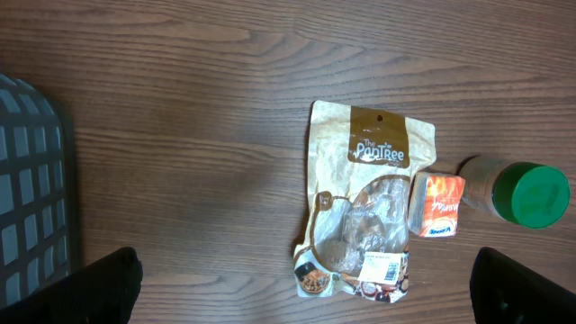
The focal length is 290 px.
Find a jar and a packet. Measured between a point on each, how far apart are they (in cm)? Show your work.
Jar: pixel (518, 190), depth ≈ 28.6 cm
Packet: pixel (371, 145), depth ≈ 32.0 cm
Difference in the image plane ≈ 14.5 cm
Depth difference = 32.0 − 28.6 = 3.4 cm
Straight-line distance = √(difference in the image plane² + depth difference²) = √(14.5² + 3.4²) = 14.9 cm
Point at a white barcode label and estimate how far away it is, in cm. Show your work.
Position in the image: (381, 266)
Edge pixels: (378, 283), (381, 253)
Apparent size = √((381 − 378)² + (283 − 253)²) = 30 px
Real size ≈ 3.5 cm
Distance = focal length × real size / apparent size = 290 × 3.5 / 30 = 33.8 cm
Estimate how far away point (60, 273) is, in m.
0.28
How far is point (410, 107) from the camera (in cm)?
34.8
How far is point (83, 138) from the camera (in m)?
0.31
